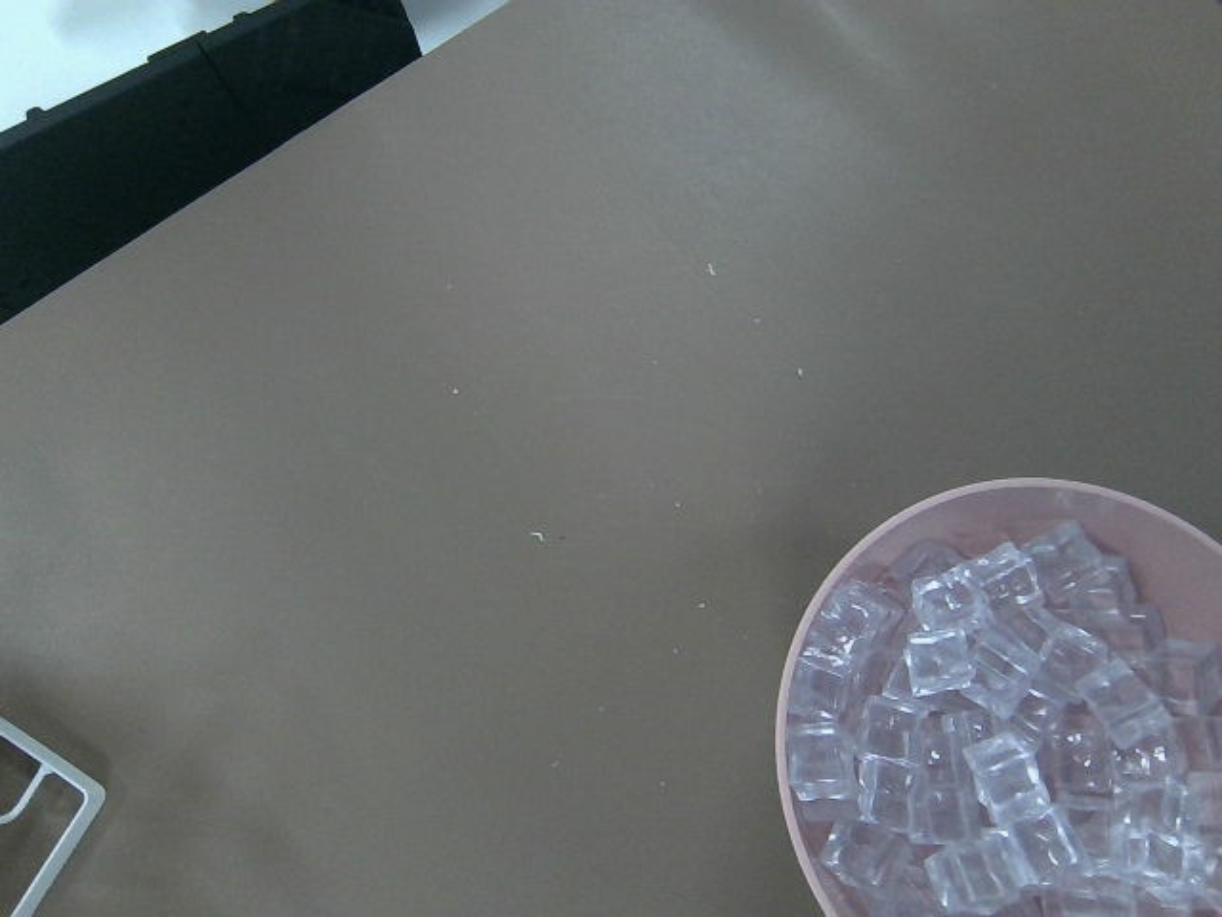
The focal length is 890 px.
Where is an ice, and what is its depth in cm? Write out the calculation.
Position in the image: (936, 654)
Edges: (932, 630), (944, 690)
Apparent size = √((944 - 932)² + (690 - 630)²) = 61 px
Real size ≈ 2.4 cm
Depth = focal length × real size / apparent size = 890 × 2.4 / 61 = 35.0 cm
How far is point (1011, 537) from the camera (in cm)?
36.7
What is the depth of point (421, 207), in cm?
48.1
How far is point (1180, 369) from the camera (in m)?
0.446
